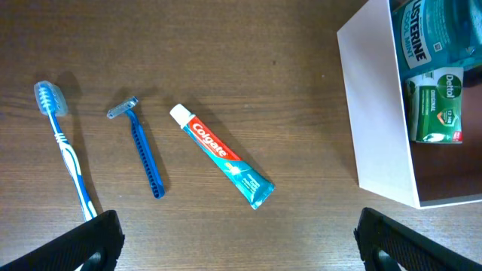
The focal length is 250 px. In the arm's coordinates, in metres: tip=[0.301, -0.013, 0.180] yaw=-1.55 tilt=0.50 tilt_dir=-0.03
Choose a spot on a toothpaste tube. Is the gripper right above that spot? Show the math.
Toothpaste tube: pixel (254, 187)
Where the gripper would land: (236, 173)
Offset right in the image ≈ 0.022 m
Offset up in the image ≈ -0.016 m
Image right, in the arm's axes = (cos(yaw), sin(yaw)) = (cos(-1.55), sin(-1.55)) = (0.021, -1.000)
Image up, in the arm's axes = (-sin(yaw), cos(yaw)) = (1.000, 0.021)
Move = offset right · image right + offset up · image up = 0.022 · (0.021, -1.000) + (-0.016) · (1.000, 0.021) = (-0.016, -0.022) m
Target = tip + move = (0.301, -0.013) + (-0.016, -0.022) = (0.285, -0.035) m
Length of the move = √((-0.016)² + (-0.022)²) = 0.027 m
Lined up (within 0.02 m)? 0.027 ≥ 0.02, so no
